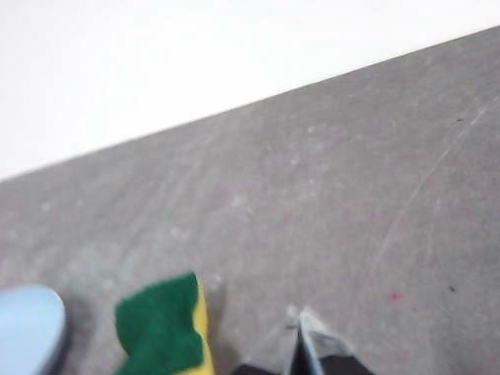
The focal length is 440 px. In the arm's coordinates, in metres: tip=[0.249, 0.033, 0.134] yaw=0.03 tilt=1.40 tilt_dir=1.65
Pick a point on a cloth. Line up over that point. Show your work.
Cloth: pixel (164, 341)
Going straight down, the gripper lands: below the image
Gap right in the image ≈ -0.119 m
Gap up in the image ≈ 0.115 m
Image right, in the arm's axes = (cos(yaw), sin(yaw)) = (cos(0.03), sin(0.03)) = (1.000, 0.030)
Image up, in the arm's axes = (-sin(yaw), cos(yaw)) = (-0.030, 1.000)
Move = gap right × image right + gap up × image up = -0.119 × (1.000, 0.030) + 0.115 × (-0.030, 1.000) = (-0.122, 0.111) m
New position = tip + move = (0.249, 0.033) + (-0.122, 0.111) = (0.127, 0.144) m
Length of the move = √((-0.122)² + 0.111²) = 0.165 m
Lined up before the move (within 0.02 m)? 0.165 ≥ 0.02, so no
